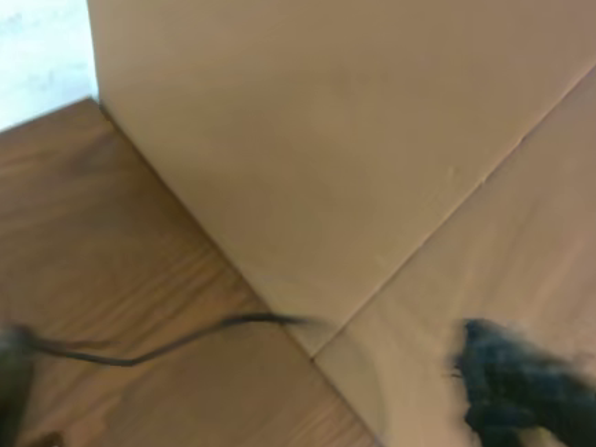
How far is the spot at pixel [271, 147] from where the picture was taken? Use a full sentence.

The range from the camera to the spot at pixel [271, 147] is 0.325 m.

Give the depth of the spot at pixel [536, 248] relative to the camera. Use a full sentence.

Measured from the camera, the spot at pixel [536, 248] is 0.218 m away.

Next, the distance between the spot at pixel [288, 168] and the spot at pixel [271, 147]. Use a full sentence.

The spot at pixel [288, 168] and the spot at pixel [271, 147] sit about 0.020 m from each other.

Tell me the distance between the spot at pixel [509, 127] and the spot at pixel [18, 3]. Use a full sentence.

From the spot at pixel [509, 127] to the spot at pixel [18, 3] it is 0.443 m.

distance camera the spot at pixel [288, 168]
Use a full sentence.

The spot at pixel [288, 168] appears at a camera distance of 0.324 m.

